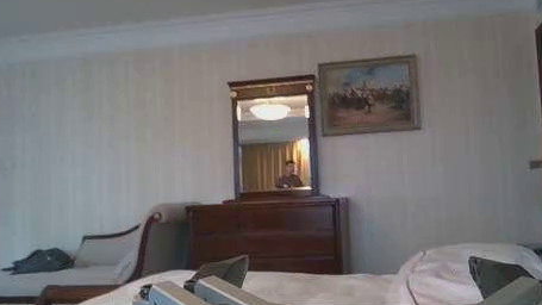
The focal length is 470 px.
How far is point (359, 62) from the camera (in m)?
3.69
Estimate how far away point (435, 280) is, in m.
1.05
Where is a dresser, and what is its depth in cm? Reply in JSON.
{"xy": [288, 232], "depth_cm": 325.3}
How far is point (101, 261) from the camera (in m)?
3.79
